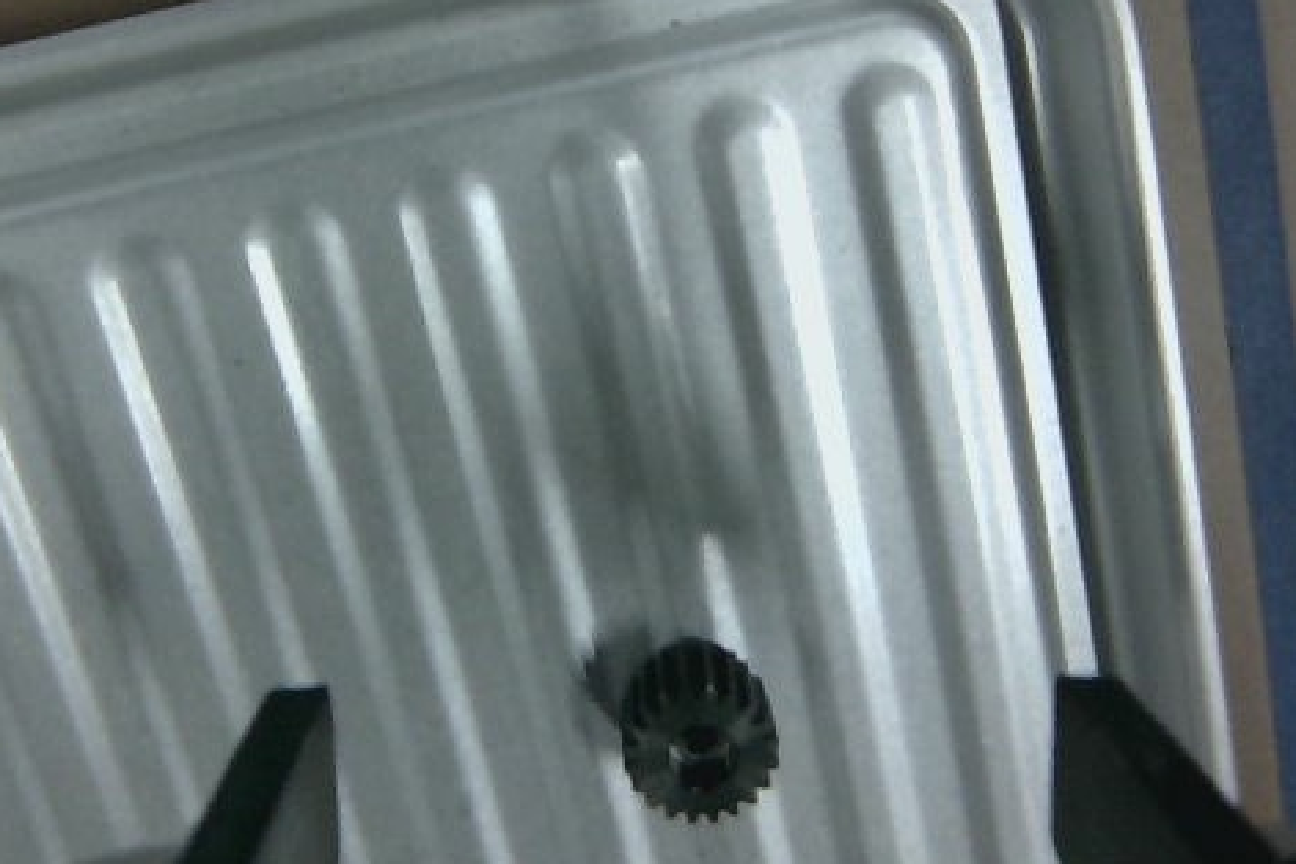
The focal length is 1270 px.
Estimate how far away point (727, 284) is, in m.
0.174
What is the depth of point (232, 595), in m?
0.176
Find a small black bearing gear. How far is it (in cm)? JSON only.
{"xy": [700, 725], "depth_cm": 17.4}
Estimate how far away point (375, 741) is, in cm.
18.2
